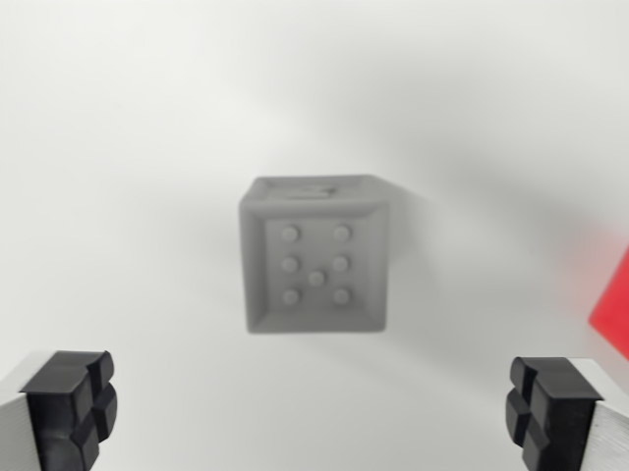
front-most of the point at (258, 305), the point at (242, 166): The point at (258, 305).
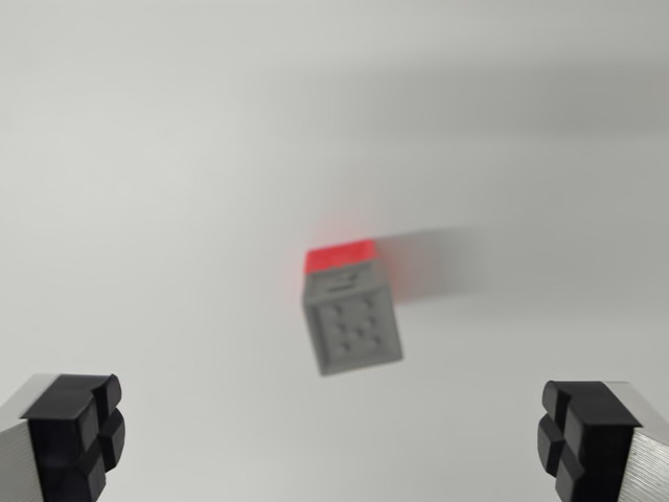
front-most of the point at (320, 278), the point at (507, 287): The point at (320, 278).
